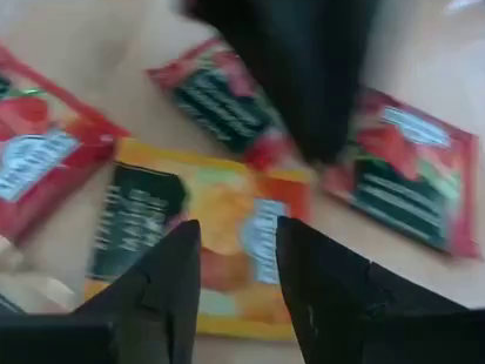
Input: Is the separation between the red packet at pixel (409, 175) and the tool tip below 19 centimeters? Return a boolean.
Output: True
